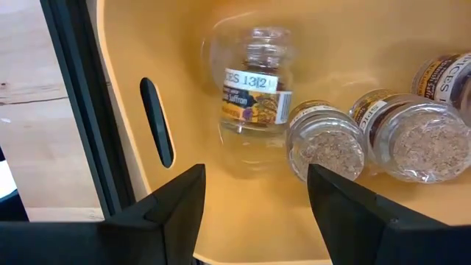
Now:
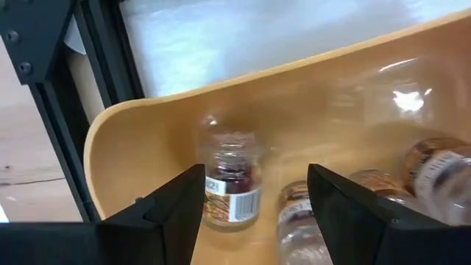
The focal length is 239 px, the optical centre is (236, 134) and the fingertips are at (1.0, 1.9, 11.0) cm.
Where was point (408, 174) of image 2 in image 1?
[427, 83]
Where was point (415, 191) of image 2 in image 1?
[434, 96]
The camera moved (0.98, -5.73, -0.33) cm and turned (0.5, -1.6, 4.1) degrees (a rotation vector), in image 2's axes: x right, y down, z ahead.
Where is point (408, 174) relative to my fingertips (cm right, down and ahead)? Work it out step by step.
In image 1: (427, 83)
Lens distortion: small
Without the rotation = (427, 83) rotated by (-0.5, 1.6, -4.1) degrees = (434, 70)
Parallax in y = 70 - 174 = -104 px
Pixels from centre = 70 - 134 = -64 px
Depth = (focal length · move down - pixels from centre · move ahead) / parallax = (239 · (-5.73) - (-64) · (-0.33)) / (-104) = (-1369.47 - 21.12) / (-104) = -1390.59 / (-104) = 13.4 cm
Right of the camera = (x - centre x) · depth / focal length = (408 - 236) · 13.4 / 239 = 9.6 cm
Down from the camera = (y - centre y) · depth / focal length = (174 - 134) · 13.4 / 239 = 2.2 cm
From the fingertips = (right, down, depth) - fingertips = (9.6, 2.2, 13.4) - (1.0, 1.9, 11.0) = (8.6, 0.3, 2.4) cm
Would the fingertips close on that exact spot? no
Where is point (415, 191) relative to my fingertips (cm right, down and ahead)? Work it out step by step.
In image 1: (434, 96)
Lens distortion: small
Without the rotation = (434, 96) rotated by (-0.5, 1.6, -4.1) degrees = (442, 83)
Parallax in y = 83 - 191 = -108 px
Pixels from centre = 83 - 134 = -51 px
Depth = (focal length · move down - pixels from centre · move ahead) / parallax = (239 · (-5.73) - (-51) · (-0.33)) / (-108) = (-1369.47 - 16.83) / (-108) = -1386.3 / (-108) = 12.8 cm
Right of the camera = (x - centre x) · depth / focal length = (415 - 236) · 12.8 / 239 = 9.6 cm
Down from the camera = (y - centre y) · depth / focal length = (191 - 134) · 12.8 / 239 = 3.1 cm
From the fingertips = (right, down, depth) - fingertips = (9.6, 3.1, 12.8) - (1.0, 1.9, 11.0) = (8.6, 1.2, 1.8) cm
Would the fingertips close on that exact spot? no
